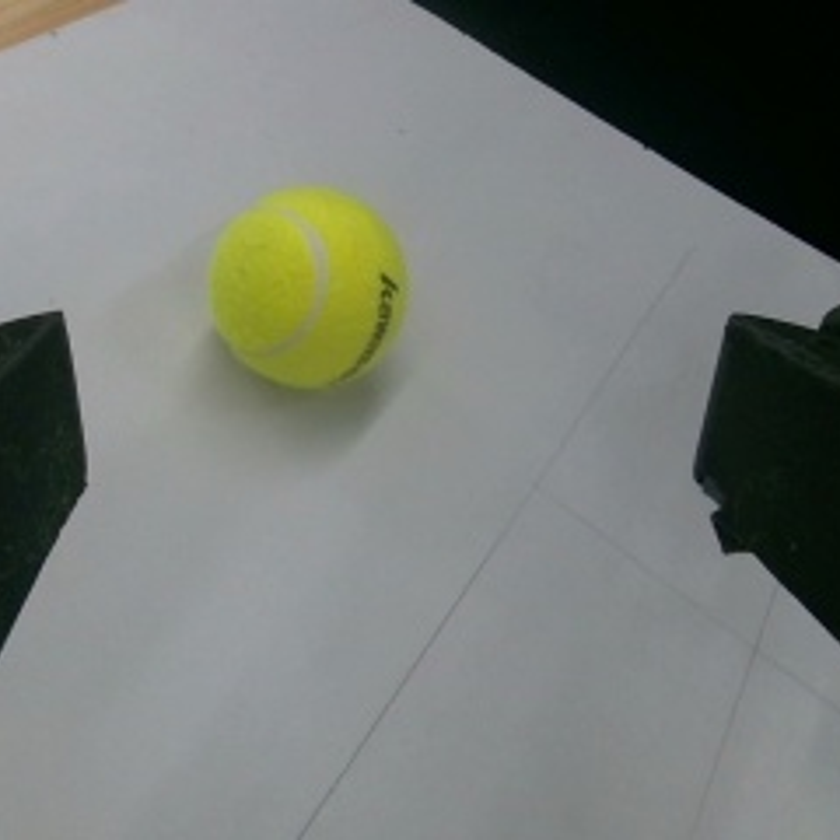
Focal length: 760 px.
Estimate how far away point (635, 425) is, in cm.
30.8
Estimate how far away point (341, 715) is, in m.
0.214
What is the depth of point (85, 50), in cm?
35.9
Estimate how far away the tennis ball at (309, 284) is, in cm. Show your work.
Physical span ≈ 6.3 cm
Edges: (309, 187), (309, 386)
Span in pixels = 386 − 187 = 199 px
Distance = focal length × physical span ÷ span in pixels = 760 × 6.3 ÷ 199 = 24.1 cm
